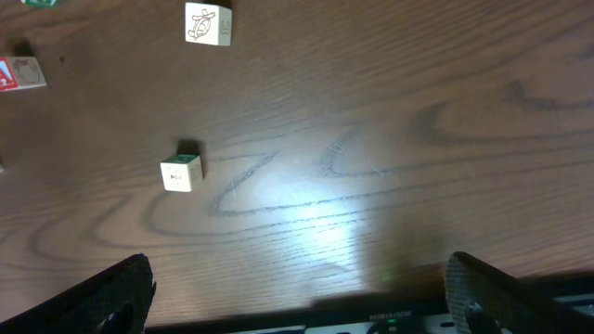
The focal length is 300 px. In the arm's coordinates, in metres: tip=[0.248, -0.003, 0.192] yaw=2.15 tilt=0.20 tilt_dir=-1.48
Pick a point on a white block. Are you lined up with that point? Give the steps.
White block: pixel (21, 74)
Where the gripper would land: (333, 131)
Error right in the picture ≈ -0.321 m
Error up in the picture ≈ 0.051 m
Picture right, in the arm's axes = (cos(yaw), sin(yaw)) = (cos(2.15), sin(2.15)) = (-0.547, 0.837)
Picture up, in the arm's axes = (-sin(yaw), cos(yaw)) = (-0.837, -0.547)
Move = error right × picture right + error up × picture up = -0.321 × (-0.547, 0.837) + 0.051 × (-0.837, -0.547) = (0.133, -0.297) m
Goal = tip + move = (0.248, -0.003) + (0.133, -0.297) = (0.381, -0.300) m
Distance to move = √(0.133² + (-0.297)²) = 0.325 m
Lined up (within 0.02 m)? 0.325 ≥ 0.02, so no
